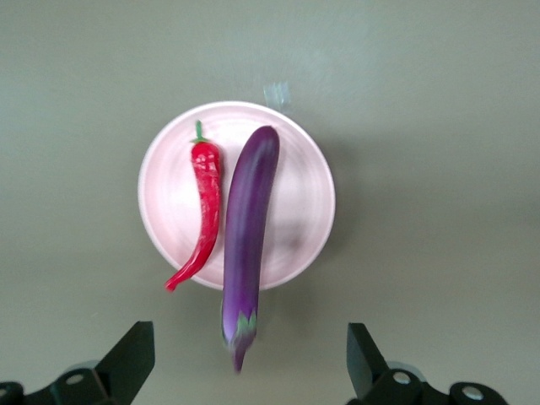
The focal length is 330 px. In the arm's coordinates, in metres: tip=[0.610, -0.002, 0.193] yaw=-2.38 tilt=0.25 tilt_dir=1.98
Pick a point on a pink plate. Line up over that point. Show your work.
Pink plate: pixel (295, 194)
Where the gripper would land: (277, 208)
Offset right in the picture ~ 0.019 m
Offset up in the picture ~ 0.015 m
Picture right, in the arm's axes = (cos(yaw), sin(yaw)) = (cos(-2.38), sin(-2.38)) = (-0.724, -0.690)
Picture up, in the arm's axes = (-sin(yaw), cos(yaw)) = (0.690, -0.724)
Move = offset right * picture right + offset up * picture up = 0.019 * (-0.724, -0.690) + 0.015 * (0.690, -0.724) = (-0.003, -0.024) m
New position = tip + move = (0.610, -0.002) + (-0.003, -0.024) = (0.607, -0.026) m
Distance to move = sqrt((-0.003)**2 + (-0.024)**2) = 0.024 m
Lined up already (within 0.02 m)? 0.024 >= 0.02, so no
